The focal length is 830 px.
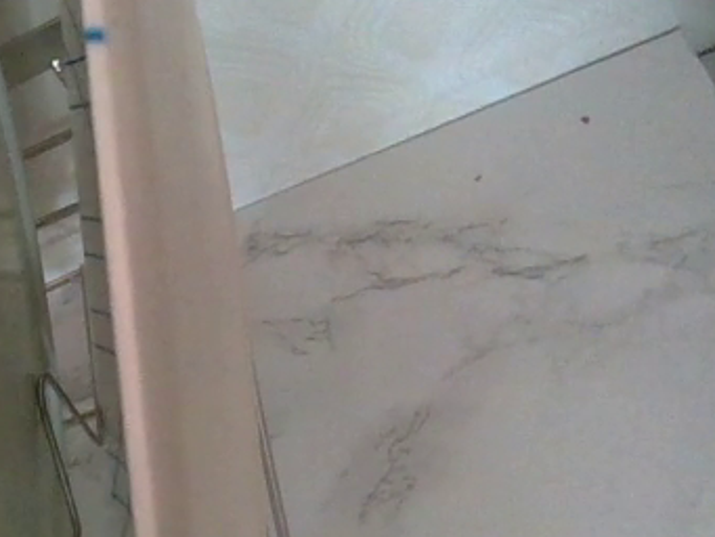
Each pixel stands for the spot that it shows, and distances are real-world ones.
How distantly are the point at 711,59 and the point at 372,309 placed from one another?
14.9 centimetres

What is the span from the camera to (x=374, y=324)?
295 mm

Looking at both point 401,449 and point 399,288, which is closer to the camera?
point 401,449

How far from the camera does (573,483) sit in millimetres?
252

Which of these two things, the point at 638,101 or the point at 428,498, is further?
the point at 638,101

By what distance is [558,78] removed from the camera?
1.053 feet

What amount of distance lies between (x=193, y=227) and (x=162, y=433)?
0.017 m

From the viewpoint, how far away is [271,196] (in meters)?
0.333

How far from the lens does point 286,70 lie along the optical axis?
11.15 inches

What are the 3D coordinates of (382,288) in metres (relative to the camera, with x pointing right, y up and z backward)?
(0.008, -0.007, -0.301)

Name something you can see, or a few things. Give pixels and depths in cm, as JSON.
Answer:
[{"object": "outermost plate", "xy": [166, 271], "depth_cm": 5.4}]

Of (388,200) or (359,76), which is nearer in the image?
(359,76)

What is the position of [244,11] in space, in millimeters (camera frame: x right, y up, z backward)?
(-35, 78, -259)

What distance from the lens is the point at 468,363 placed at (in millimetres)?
278

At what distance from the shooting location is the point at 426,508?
259 millimetres

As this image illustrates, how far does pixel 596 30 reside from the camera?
1.010ft

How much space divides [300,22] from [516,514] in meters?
0.166

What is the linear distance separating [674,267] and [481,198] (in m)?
0.068
